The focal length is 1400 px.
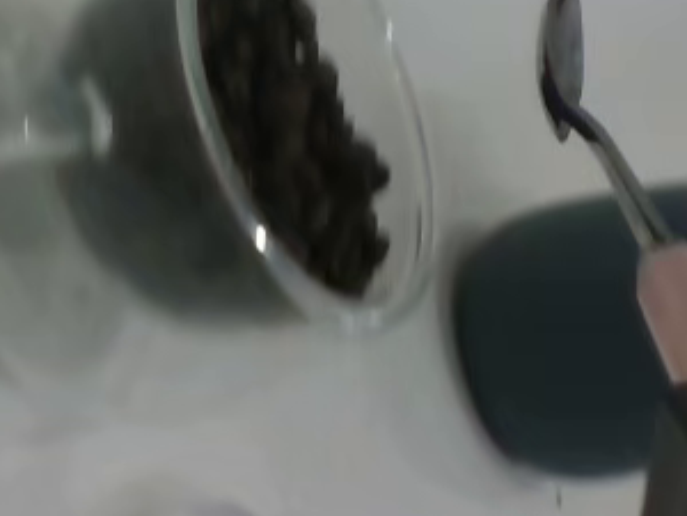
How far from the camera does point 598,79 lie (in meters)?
0.691

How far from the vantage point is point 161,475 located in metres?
0.322

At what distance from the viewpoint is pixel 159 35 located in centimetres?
23.4

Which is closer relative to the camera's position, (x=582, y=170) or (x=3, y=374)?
(x=3, y=374)

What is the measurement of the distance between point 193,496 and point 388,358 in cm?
11.2

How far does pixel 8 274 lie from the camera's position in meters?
0.292

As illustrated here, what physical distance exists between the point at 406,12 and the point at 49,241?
239 mm

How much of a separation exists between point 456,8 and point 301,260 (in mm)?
324

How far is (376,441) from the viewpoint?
41.1 cm

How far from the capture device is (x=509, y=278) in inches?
18.26

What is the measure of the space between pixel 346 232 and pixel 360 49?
44mm

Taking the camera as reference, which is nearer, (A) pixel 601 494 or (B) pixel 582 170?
(A) pixel 601 494

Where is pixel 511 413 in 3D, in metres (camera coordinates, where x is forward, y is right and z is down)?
(0.462, 0.054, 0.050)

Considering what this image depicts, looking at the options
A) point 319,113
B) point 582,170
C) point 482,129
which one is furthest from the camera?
point 582,170

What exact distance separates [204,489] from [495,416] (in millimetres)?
155

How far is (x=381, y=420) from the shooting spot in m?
0.416

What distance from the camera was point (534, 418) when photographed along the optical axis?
45.8cm

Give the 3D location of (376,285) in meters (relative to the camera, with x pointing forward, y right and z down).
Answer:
(0.279, 0.007, 0.005)

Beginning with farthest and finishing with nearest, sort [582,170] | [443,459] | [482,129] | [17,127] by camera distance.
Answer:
[582,170] → [482,129] → [443,459] → [17,127]

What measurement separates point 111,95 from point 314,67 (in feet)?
0.195

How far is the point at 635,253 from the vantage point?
0.440 m

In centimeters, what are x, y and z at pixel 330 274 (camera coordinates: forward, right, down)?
(26.1, -0.2, 0.3)

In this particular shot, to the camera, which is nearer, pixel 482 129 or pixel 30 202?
pixel 30 202
